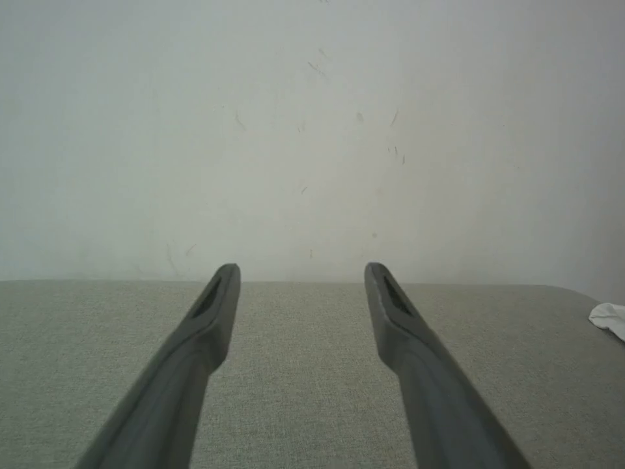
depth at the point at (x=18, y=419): 23.7 cm
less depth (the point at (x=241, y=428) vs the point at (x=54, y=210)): the point at (x=241, y=428)
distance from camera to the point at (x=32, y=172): 50.0 cm
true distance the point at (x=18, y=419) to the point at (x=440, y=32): 70.7 cm
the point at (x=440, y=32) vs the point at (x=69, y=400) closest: the point at (x=69, y=400)
